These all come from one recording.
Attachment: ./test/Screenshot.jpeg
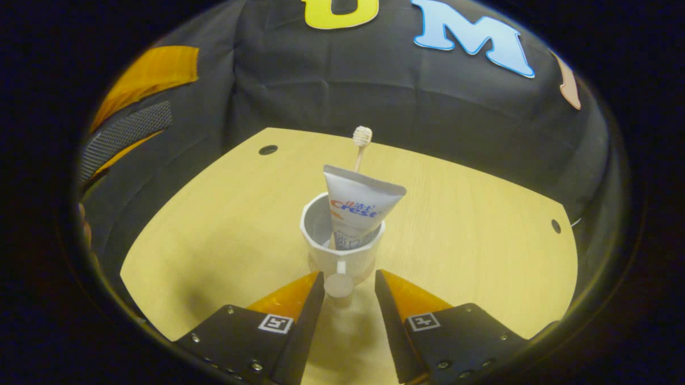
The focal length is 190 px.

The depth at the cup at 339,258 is 14.3 centimeters.
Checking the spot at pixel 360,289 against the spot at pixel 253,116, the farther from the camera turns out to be the spot at pixel 253,116.
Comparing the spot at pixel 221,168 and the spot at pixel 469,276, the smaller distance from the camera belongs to the spot at pixel 469,276.
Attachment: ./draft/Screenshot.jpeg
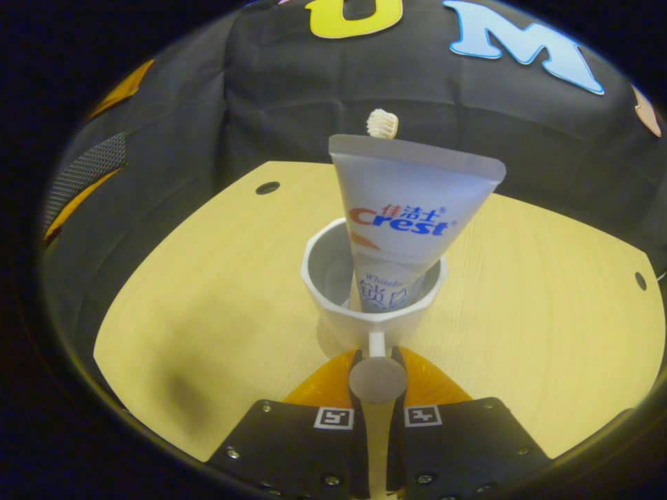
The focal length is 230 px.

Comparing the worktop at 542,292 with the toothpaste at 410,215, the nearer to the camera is the toothpaste.
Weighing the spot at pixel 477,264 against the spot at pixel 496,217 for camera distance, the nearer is the spot at pixel 477,264.
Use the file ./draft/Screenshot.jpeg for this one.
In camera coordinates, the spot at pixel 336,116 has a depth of 50.2 centimeters.
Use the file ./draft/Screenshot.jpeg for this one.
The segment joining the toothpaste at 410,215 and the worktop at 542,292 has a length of 27.0 centimeters.
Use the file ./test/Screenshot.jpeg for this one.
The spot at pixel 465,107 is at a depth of 36.9 centimeters.
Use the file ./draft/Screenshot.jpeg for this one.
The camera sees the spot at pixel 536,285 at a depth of 19.1 centimeters.
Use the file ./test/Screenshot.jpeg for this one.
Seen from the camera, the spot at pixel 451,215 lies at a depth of 29.5 centimeters.
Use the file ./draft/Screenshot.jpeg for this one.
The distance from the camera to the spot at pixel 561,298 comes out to 16.3 centimeters.
